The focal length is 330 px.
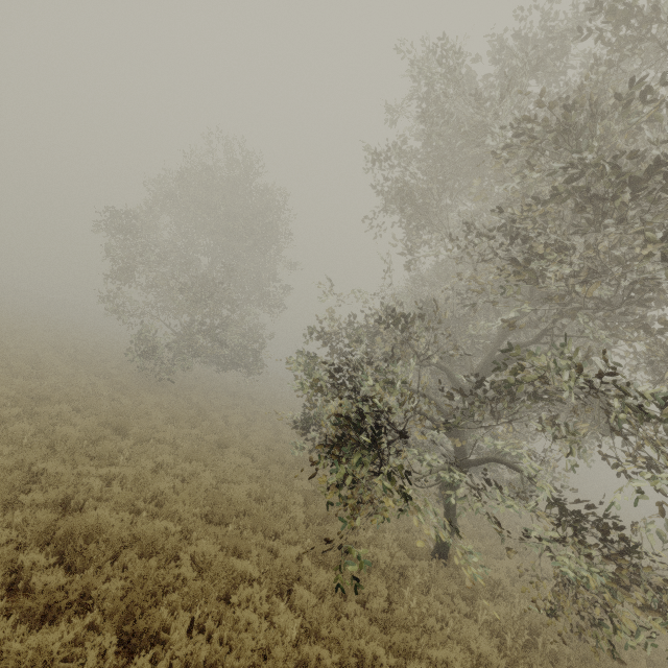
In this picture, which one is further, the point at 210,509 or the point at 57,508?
the point at 210,509

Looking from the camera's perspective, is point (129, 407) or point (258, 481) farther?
point (129, 407)

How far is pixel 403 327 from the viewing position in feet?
26.5

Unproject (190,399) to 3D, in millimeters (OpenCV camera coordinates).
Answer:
(-8016, 3644, 18656)

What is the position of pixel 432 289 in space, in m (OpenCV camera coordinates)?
(4.84, -2.18, 16.41)

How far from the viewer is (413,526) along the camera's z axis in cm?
1176

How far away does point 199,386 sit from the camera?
2327 centimetres

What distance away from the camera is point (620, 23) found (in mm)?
5836

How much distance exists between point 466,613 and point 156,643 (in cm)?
716

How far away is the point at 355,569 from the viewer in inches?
217

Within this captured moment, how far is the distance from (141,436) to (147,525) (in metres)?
5.45

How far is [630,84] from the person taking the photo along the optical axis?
451cm

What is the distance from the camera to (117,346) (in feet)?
97.1

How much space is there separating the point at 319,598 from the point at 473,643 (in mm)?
3094

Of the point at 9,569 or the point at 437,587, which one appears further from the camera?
the point at 437,587

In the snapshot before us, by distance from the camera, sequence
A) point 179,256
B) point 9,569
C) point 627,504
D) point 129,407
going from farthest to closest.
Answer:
point 627,504 → point 179,256 → point 129,407 → point 9,569

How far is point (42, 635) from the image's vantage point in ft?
14.0

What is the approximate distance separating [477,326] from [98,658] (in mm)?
11202

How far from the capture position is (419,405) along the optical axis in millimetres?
6617

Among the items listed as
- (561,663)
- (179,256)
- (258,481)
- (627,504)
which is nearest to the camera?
(561,663)

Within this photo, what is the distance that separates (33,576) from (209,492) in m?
4.78

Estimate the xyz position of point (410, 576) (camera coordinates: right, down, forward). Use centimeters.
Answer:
(186, 589, 810)
